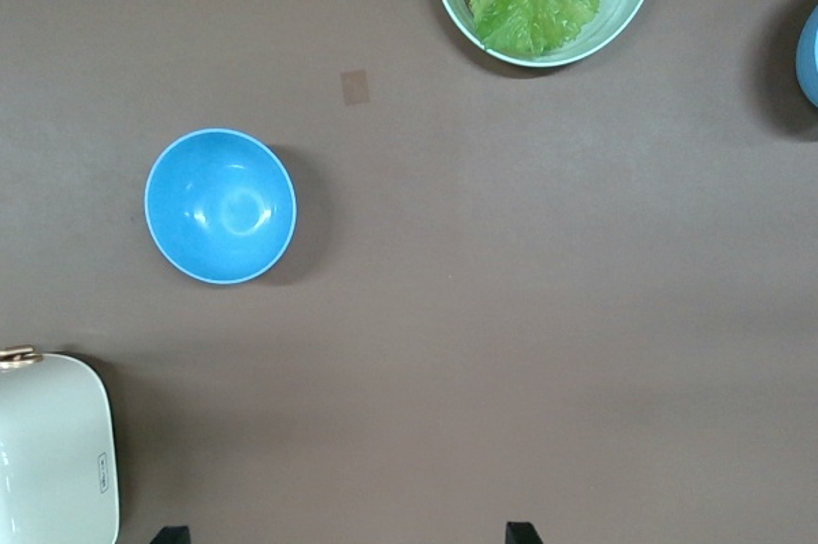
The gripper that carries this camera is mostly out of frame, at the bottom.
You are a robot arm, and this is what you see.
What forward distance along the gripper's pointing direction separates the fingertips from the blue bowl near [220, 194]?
Still 36 centimeters.
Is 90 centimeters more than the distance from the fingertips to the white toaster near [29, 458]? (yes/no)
Yes
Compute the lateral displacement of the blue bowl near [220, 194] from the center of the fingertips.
Estimate: 15 centimeters left.
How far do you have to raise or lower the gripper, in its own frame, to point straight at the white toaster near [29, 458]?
It's 6 centimeters down in the gripper's frame.
